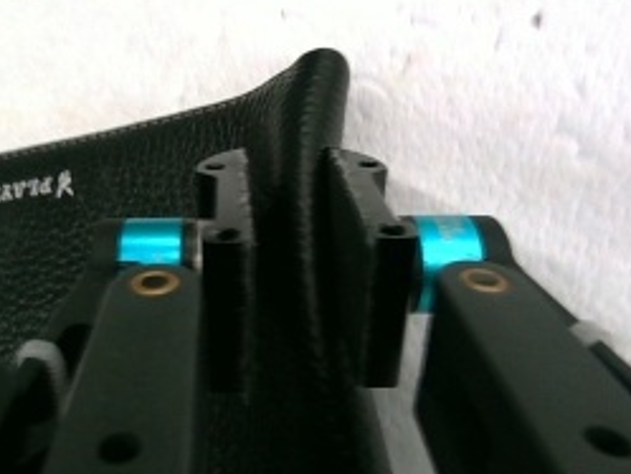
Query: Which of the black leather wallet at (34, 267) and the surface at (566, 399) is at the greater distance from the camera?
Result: The black leather wallet at (34, 267).
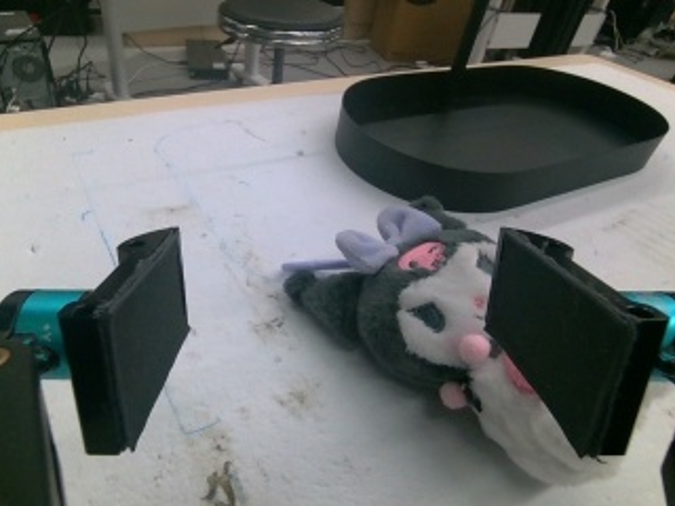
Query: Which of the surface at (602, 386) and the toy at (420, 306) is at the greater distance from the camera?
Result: The toy at (420, 306).
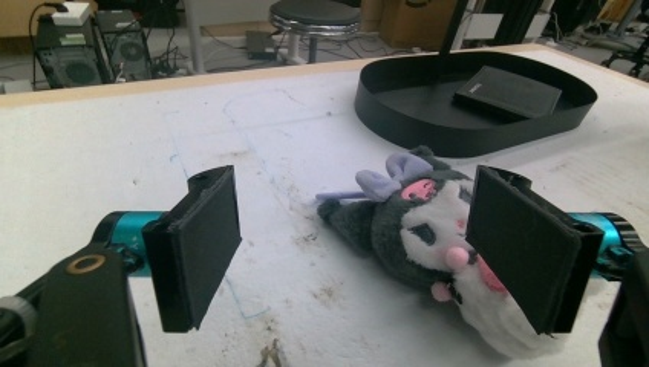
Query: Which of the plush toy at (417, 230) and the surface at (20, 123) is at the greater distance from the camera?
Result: The surface at (20, 123).
